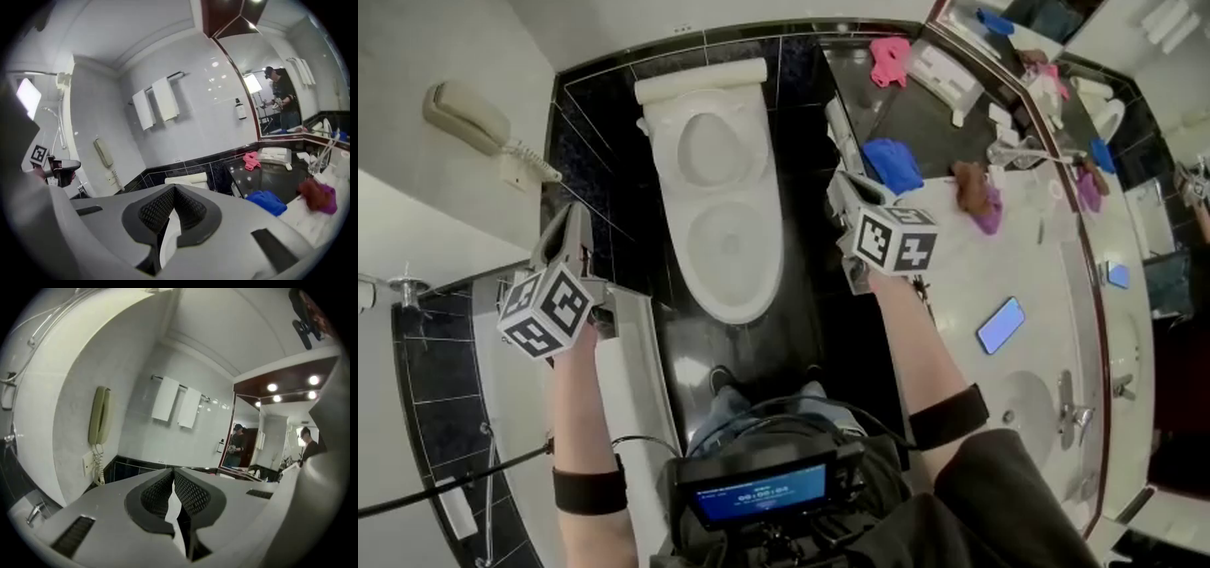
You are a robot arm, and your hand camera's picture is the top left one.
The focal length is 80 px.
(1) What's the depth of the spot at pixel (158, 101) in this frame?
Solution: Somewhere near 62.3 centimeters.
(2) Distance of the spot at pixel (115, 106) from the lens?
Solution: Around 70.4 centimeters.
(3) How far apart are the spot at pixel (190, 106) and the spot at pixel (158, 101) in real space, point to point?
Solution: roughly 26.6 centimeters
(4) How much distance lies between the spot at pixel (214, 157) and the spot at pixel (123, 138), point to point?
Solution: Roughly 86.9 centimeters.
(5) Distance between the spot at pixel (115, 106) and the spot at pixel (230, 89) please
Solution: Somewhere around 106.9 centimeters.
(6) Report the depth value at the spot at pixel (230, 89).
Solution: About 52.8 centimeters from the camera.
